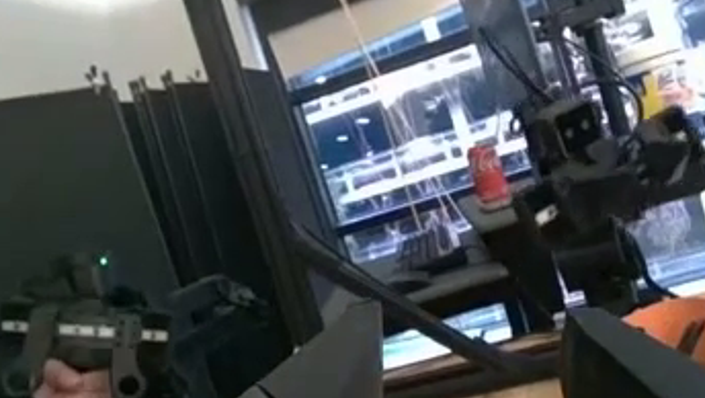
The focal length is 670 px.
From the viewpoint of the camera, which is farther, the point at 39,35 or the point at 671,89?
the point at 39,35

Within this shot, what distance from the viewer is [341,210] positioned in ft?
12.14

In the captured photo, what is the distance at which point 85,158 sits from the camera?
95.62 inches

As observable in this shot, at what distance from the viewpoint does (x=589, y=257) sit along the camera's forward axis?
707 mm

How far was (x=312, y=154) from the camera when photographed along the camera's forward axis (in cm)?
372.1

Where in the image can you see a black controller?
(76, 337)

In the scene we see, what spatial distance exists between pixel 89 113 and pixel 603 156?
2.24 meters

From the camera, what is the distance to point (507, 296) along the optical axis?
111.1 centimetres

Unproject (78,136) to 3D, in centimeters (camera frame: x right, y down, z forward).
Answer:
(-95.2, -21.8, 242.9)

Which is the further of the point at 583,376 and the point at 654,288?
the point at 654,288

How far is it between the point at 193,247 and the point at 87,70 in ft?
2.69

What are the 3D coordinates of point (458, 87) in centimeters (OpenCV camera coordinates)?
(56.3, -58.7, 348.0)

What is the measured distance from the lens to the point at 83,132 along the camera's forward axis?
96.45 inches

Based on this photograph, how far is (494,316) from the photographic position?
3.677 ft

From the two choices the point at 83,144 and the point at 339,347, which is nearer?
the point at 339,347

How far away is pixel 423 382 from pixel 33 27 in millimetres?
2387

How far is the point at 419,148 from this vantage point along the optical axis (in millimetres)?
3566

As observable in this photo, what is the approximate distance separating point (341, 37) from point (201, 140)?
1.15m
